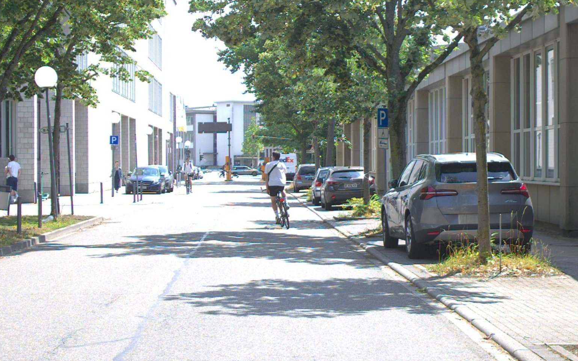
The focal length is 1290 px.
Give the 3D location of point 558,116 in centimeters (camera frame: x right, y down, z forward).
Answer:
(604, -143, 2900)

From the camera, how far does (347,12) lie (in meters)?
28.1

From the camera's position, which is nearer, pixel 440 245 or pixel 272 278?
pixel 272 278

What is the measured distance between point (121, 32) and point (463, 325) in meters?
24.1

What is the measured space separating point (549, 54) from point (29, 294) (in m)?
18.2

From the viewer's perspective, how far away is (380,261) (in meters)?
20.5

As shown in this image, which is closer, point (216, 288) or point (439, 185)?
point (216, 288)

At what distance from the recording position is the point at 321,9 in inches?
1158

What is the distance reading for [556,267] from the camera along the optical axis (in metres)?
17.5

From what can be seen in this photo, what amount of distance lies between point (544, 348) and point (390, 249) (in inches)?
492

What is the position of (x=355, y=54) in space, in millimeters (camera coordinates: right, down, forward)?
(1549, -2910, 30041)

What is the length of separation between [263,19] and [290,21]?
3889 mm

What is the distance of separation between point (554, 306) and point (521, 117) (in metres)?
19.2

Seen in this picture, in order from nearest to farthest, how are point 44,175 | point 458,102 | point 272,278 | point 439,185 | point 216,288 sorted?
1. point 216,288
2. point 272,278
3. point 439,185
4. point 458,102
5. point 44,175

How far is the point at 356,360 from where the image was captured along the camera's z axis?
9.94 m

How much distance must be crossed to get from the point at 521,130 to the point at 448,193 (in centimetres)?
1353

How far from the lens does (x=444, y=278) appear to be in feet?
54.7

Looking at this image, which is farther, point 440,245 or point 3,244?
point 3,244

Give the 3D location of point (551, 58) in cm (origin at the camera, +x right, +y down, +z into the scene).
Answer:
(667, -308, 3282)

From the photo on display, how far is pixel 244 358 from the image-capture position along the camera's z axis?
1001cm

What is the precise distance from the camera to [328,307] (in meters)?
13.6

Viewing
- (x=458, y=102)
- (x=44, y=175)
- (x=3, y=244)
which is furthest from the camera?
(x=44, y=175)

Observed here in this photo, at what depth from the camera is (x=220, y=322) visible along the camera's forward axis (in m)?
12.1
